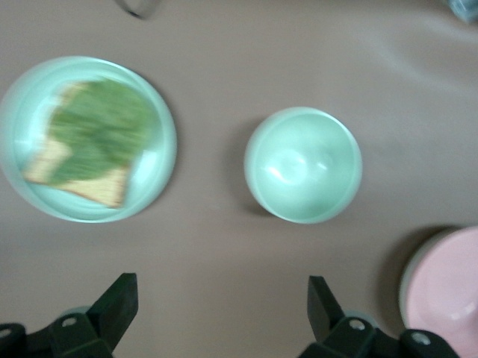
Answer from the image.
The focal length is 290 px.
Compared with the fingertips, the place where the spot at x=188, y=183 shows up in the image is higher.
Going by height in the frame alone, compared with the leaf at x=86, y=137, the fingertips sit lower.
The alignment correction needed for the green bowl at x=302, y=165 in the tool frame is 9 centimetres right and 6 centimetres up.
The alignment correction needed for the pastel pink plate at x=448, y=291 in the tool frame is 31 centimetres right and 12 centimetres down.
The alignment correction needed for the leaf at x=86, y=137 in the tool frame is 18 centimetres left and 10 centimetres up.
